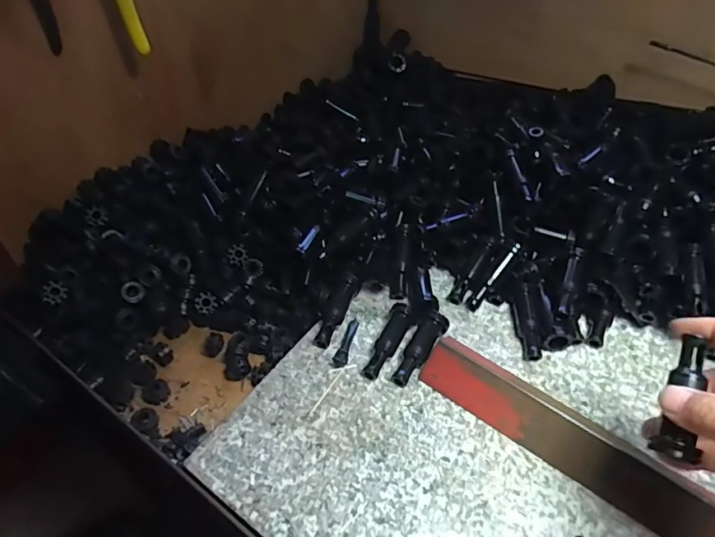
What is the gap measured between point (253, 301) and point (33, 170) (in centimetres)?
21.4

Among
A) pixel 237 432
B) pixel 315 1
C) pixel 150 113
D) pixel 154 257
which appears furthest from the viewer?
pixel 315 1

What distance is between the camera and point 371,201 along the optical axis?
0.459m

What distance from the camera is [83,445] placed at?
1.162 m

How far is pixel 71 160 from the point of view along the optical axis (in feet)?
1.454

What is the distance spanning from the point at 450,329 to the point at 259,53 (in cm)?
41.4

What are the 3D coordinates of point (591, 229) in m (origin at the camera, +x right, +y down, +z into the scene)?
(0.209, -0.035, 0.444)

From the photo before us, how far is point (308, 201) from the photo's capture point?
46.4cm

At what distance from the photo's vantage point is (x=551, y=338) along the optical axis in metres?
0.401

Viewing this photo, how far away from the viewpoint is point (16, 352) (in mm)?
413

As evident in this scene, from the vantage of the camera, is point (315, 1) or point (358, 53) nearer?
point (315, 1)

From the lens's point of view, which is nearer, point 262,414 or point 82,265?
point 262,414

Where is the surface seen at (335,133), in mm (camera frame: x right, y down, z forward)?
(-26, -161, 591)

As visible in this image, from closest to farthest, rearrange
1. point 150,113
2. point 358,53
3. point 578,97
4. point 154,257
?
point 154,257 < point 150,113 < point 578,97 < point 358,53

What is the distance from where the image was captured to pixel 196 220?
461 millimetres

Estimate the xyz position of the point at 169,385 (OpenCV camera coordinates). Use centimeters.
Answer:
(-15.5, 9.6, 40.9)

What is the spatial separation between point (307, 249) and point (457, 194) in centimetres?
17.3

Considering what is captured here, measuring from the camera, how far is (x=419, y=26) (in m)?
0.708

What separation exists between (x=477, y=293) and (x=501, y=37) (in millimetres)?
405

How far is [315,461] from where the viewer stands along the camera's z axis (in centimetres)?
34.6

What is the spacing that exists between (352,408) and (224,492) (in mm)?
105

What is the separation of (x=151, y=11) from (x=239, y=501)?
0.421 metres

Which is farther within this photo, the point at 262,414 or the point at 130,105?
the point at 130,105
